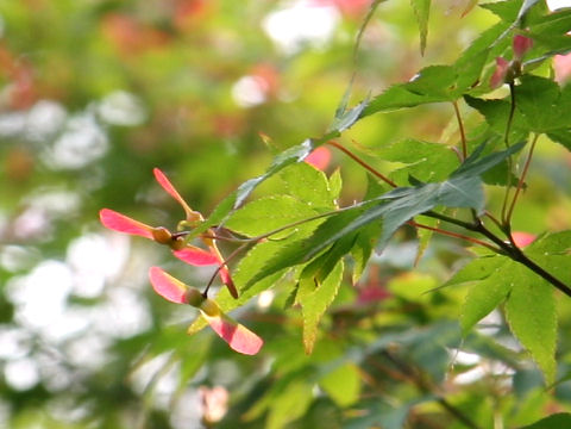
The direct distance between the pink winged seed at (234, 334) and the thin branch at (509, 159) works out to 7.5 centimetres.
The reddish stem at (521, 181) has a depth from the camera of 39.0 centimetres.
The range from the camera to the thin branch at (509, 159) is 38.3 centimetres.
